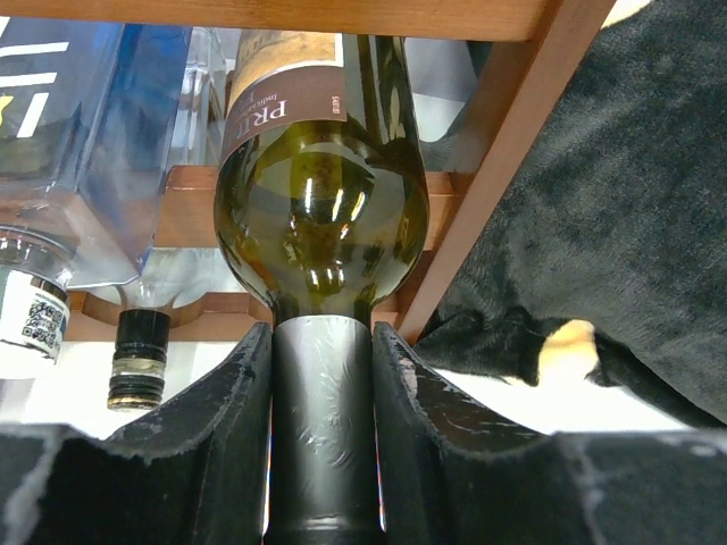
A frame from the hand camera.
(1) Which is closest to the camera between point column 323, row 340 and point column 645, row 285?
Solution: point column 323, row 340
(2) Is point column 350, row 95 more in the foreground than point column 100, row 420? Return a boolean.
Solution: true
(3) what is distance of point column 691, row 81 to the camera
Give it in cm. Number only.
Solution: 22.2
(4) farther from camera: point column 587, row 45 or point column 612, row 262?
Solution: point column 612, row 262
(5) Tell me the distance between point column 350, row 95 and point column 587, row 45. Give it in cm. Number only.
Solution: 6.9
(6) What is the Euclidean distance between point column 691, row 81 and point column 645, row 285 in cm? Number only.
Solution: 9.7
